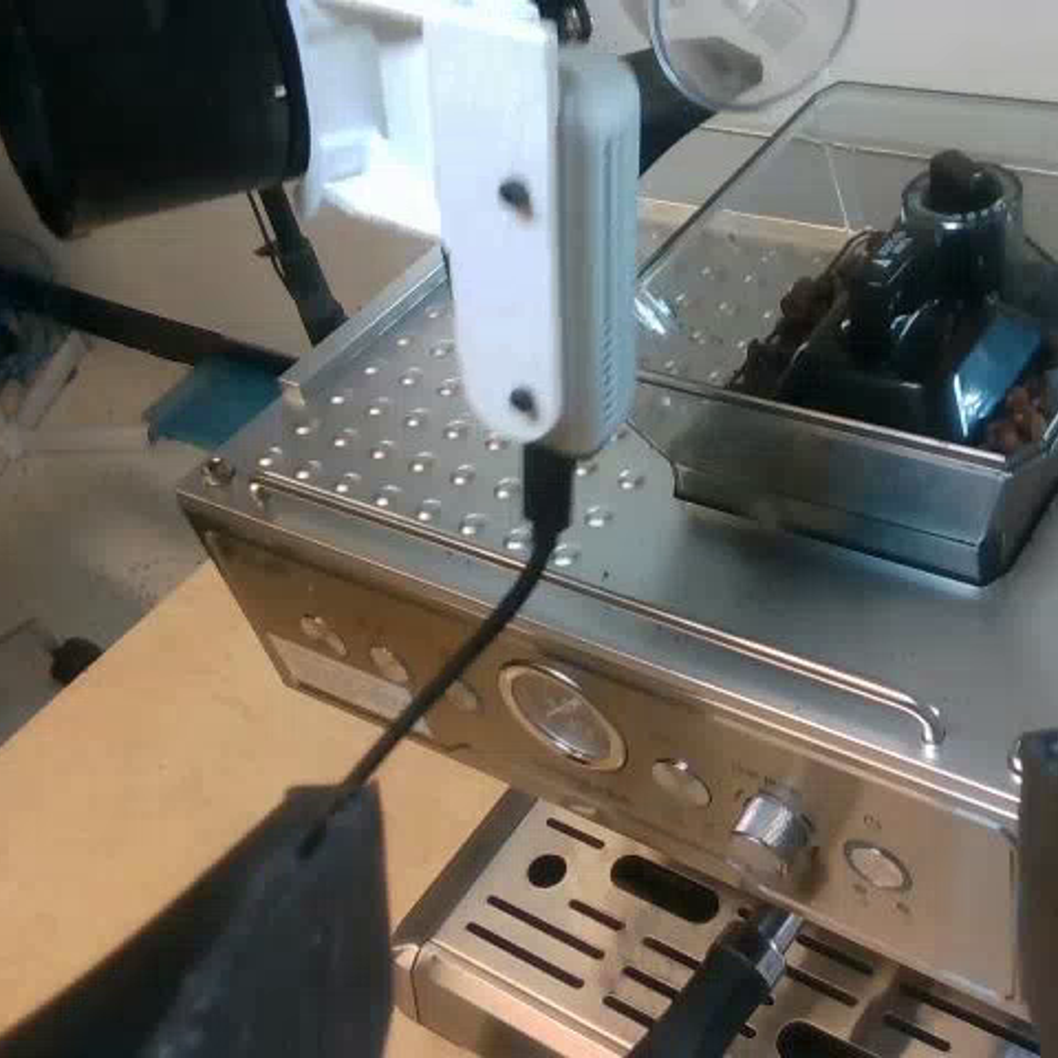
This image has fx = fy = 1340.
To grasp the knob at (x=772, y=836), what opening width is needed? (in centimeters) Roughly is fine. 2 centimeters.
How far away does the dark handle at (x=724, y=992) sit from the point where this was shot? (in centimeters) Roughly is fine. 46 centimeters.
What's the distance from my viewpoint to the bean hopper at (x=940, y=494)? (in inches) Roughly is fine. 13 inches.
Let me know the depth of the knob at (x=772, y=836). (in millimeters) 363 millimeters.
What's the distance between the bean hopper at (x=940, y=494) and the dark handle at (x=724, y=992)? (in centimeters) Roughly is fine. 22 centimeters.
